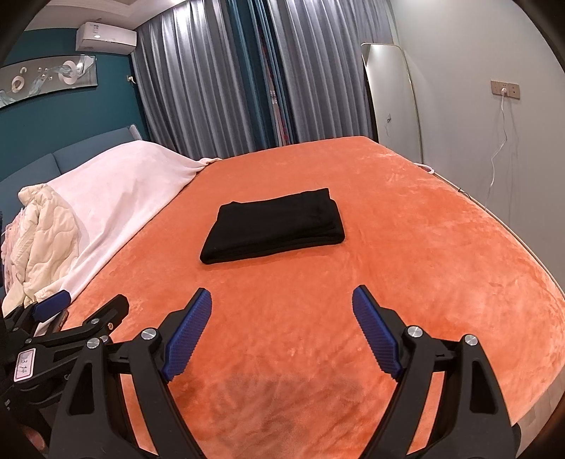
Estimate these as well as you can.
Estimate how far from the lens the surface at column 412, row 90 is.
Approx. 152.5 centimetres

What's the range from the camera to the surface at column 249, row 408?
Approx. 17.9 centimetres

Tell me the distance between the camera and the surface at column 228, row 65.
Approx. 156.5 centimetres

